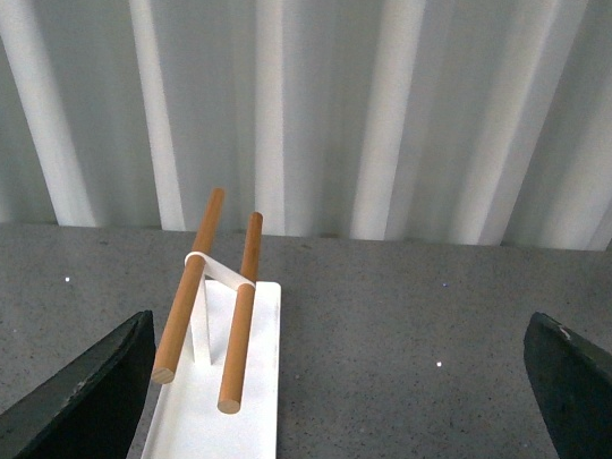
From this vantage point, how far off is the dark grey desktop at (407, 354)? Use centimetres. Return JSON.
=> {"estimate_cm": 48.6}
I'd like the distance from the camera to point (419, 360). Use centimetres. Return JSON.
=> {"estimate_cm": 47.9}
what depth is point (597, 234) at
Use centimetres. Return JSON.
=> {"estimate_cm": 68.4}
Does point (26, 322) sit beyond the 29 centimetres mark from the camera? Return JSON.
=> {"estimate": true}
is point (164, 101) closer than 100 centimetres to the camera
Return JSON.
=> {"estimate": true}
